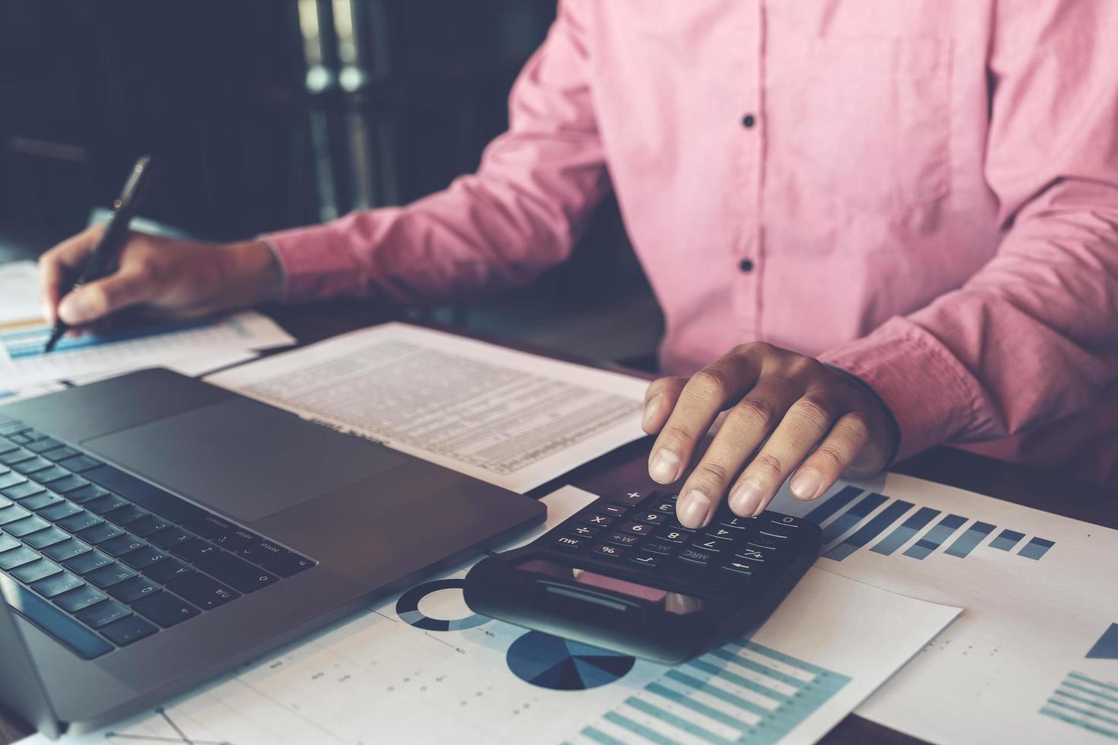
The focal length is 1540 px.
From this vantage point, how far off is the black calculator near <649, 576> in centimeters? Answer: 61
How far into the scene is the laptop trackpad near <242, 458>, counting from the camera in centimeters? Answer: 74
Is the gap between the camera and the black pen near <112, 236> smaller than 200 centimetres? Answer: Yes.
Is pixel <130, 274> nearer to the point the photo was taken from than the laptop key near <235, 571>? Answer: No.
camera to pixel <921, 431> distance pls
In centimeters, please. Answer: 76
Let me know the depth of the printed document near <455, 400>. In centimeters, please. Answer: 86
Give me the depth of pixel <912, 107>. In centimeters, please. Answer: 99
